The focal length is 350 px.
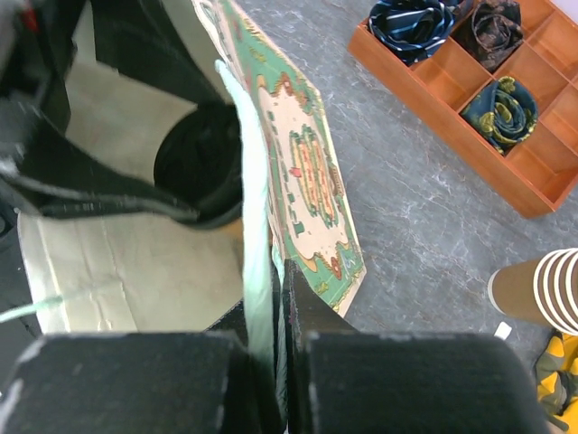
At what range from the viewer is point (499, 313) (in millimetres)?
450

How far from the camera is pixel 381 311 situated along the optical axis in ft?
1.414

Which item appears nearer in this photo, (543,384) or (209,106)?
(209,106)

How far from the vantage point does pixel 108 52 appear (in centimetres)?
19.5

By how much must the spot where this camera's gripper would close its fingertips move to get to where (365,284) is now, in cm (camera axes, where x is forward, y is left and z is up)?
(28.7, -9.8, -6.1)

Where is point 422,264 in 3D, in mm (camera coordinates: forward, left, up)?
(451, -173, -60)

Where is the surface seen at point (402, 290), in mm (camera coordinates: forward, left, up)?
(440, -144, -91)

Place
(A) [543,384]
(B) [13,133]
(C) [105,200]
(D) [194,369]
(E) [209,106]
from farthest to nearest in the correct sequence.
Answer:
(A) [543,384] > (E) [209,106] > (C) [105,200] > (B) [13,133] > (D) [194,369]

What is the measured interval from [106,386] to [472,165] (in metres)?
0.536

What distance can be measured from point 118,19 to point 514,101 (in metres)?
0.475

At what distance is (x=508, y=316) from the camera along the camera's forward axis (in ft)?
1.479

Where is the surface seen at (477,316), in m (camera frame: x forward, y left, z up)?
(0.445, -0.241, -0.125)

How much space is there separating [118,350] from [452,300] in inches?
18.87

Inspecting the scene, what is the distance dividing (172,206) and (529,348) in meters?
0.481

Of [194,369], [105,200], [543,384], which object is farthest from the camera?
[543,384]

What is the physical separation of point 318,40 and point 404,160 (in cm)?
21.2

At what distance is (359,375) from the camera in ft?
0.103

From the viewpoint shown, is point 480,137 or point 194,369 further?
point 480,137

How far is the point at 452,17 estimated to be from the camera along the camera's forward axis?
17.29 inches

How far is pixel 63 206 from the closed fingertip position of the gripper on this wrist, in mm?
111

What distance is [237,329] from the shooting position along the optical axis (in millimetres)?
79

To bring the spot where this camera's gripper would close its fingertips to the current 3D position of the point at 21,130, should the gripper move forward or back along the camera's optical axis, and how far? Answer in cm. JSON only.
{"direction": "back", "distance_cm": 4.4}

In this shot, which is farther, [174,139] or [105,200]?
[174,139]

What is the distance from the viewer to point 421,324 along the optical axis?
0.434 m

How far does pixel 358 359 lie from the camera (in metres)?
0.032

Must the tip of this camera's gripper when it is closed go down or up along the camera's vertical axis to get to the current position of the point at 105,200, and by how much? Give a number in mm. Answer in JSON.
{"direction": "up", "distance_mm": 28}

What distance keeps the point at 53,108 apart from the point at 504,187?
0.506 meters
